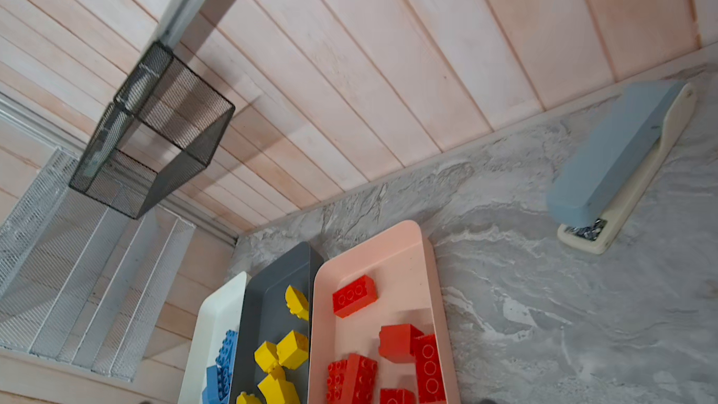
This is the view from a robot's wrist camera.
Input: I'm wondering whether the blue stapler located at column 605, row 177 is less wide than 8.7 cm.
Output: Yes.
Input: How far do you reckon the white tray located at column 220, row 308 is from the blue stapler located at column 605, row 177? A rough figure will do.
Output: About 73 cm.
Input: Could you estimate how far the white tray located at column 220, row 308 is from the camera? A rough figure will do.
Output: About 81 cm.
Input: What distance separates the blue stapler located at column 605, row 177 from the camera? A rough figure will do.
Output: About 28 cm.
